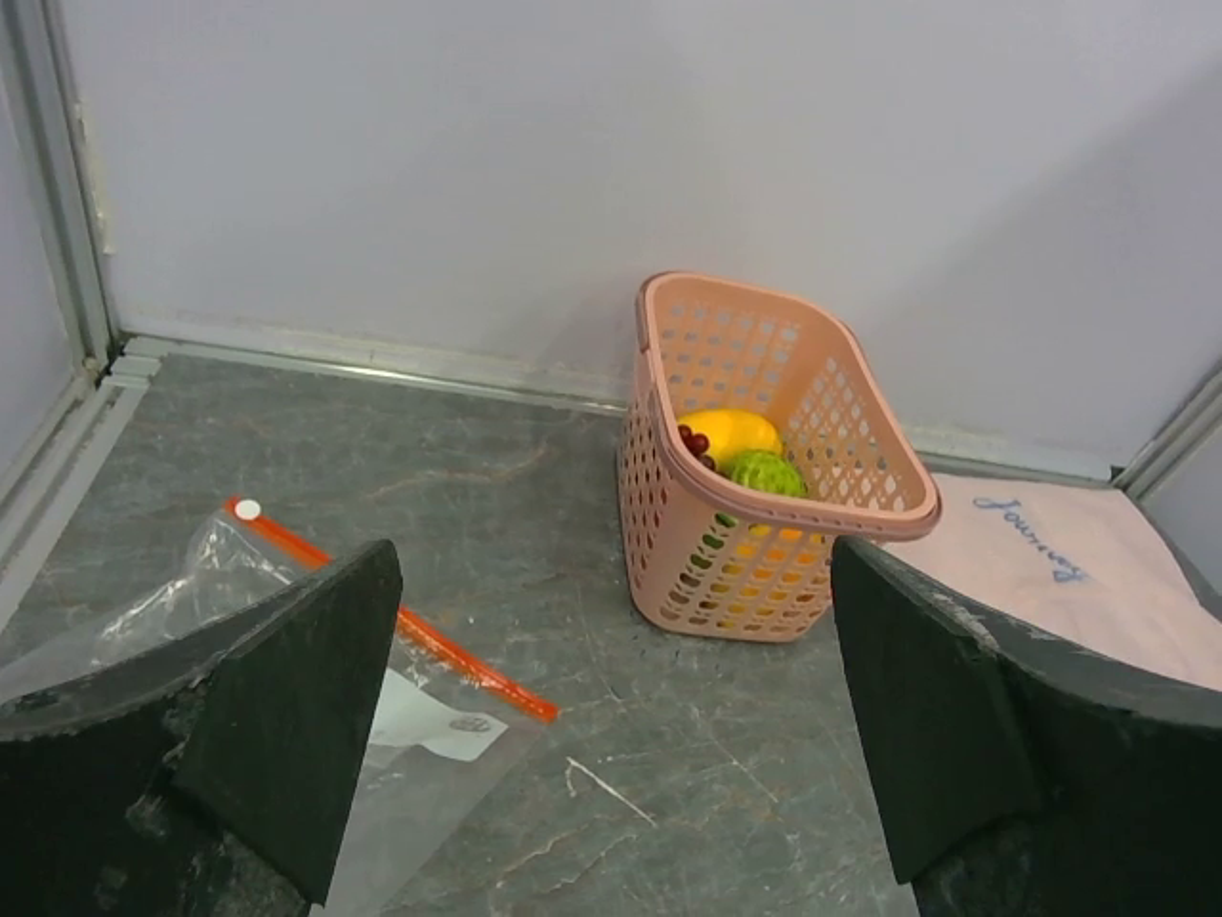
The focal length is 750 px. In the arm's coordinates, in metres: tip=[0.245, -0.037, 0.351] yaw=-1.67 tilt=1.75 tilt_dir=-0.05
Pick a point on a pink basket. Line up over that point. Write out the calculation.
Pink basket: at (728, 558)
Going straight down, the gripper lands: below the picture
Error right in the picture ~ 0.138 m
Error up in the picture ~ 0.236 m
Picture right, in the arm's axes = (cos(yaw), sin(yaw)) = (cos(-1.67), sin(-1.67)) = (-0.099, -0.995)
Picture up, in the arm's axes = (-sin(yaw), cos(yaw)) = (0.995, -0.099)
Move = error right * picture right + error up * picture up = 0.138 * (-0.099, -0.995) + 0.236 * (0.995, -0.099) = (0.221, -0.161) m
Target = tip + move = (0.245, -0.037) + (0.221, -0.161) = (0.466, -0.198) m
Distance to move = sqrt(0.221**2 + (-0.161)**2) = 0.273 m
Already lined up (within 0.02 m)? 0.273 >= 0.02, so no
